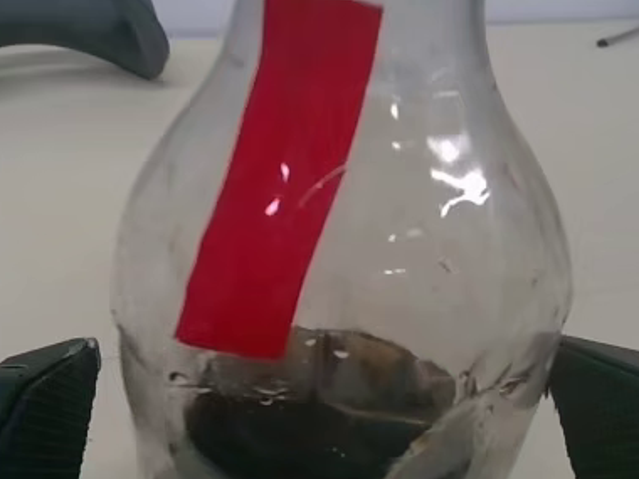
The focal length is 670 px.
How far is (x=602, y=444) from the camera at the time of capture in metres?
0.09

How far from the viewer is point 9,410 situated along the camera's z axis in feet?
0.22

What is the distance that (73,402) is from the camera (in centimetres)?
8.6

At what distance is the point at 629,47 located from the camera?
576mm

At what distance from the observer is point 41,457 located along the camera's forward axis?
0.239ft
